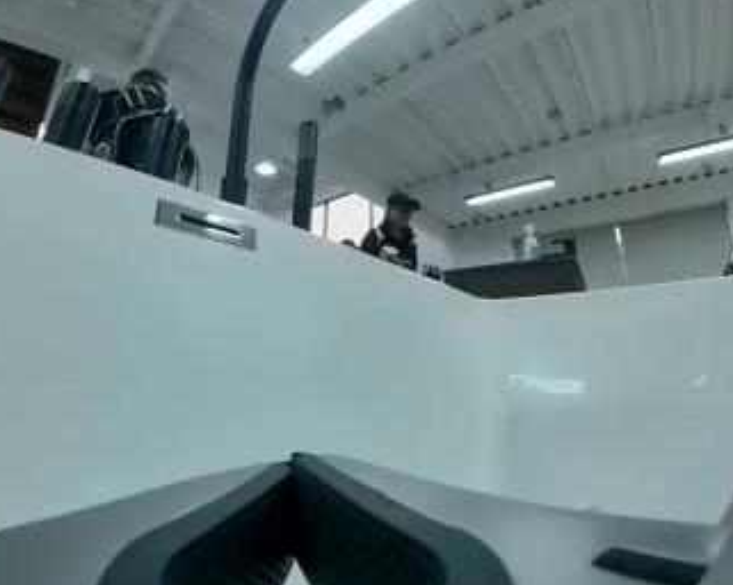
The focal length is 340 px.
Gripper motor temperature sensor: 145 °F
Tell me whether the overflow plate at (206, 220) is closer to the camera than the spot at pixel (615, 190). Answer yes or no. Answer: yes
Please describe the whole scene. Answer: The camera looks up from inside a glossy white basin, with a dark two-part gripper at the bottom of the view. Beyond the rim are black upright fixtures and a person in a dark cap. Overhead is a pale ribbed ceiling with long bright lights.
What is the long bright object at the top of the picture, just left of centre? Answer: a ceiling light
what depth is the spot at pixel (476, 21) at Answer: 89 in, roughly.
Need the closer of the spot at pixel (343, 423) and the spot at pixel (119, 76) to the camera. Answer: It's the spot at pixel (343, 423).
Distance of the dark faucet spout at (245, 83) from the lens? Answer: About 16 in from the camera.
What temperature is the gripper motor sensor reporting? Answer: The gripper motor sensor reports 145 °F.
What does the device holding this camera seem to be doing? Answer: working inside a white basin
